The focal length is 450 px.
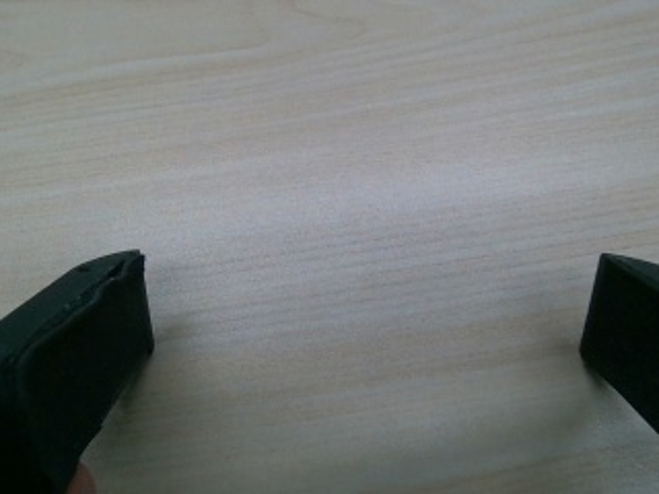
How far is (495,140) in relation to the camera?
0.399ft

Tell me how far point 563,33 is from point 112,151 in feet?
0.46

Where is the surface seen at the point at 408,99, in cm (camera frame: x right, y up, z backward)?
(2.3, 4.2, -12.8)

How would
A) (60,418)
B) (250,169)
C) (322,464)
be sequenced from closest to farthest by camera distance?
(60,418) → (322,464) → (250,169)

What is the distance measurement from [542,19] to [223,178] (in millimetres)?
114

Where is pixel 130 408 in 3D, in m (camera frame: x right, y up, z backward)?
(-0.041, -0.034, -0.092)

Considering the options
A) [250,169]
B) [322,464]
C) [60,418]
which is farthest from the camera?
[250,169]

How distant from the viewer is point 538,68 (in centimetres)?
13.3

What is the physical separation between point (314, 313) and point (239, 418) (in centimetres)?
2.7

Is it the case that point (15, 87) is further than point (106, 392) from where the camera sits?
Yes

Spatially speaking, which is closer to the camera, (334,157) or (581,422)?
(581,422)

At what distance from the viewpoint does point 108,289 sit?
73mm

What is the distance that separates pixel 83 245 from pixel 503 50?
0.13 meters

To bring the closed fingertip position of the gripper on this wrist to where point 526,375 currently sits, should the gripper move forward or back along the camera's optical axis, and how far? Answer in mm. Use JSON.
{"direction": "back", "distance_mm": 19}

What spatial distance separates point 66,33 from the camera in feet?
0.46

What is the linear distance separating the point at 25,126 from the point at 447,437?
0.14 metres

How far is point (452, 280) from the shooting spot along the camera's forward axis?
10.4 cm

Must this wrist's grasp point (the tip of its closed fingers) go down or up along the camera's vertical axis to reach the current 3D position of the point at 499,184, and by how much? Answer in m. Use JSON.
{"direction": "up", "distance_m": 0.024}

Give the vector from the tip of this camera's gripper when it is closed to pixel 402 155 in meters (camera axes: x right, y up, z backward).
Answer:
(0.011, 0.032, -0.006)

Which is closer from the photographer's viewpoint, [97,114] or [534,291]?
[534,291]

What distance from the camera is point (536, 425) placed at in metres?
0.09

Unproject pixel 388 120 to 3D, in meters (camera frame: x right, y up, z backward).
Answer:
(0.016, 0.035, -0.125)

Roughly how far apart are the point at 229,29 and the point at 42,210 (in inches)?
3.06

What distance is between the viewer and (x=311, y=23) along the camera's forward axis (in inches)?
5.58

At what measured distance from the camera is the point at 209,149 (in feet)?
0.39

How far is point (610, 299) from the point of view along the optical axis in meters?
0.08

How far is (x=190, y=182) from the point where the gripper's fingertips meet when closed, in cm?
5.1
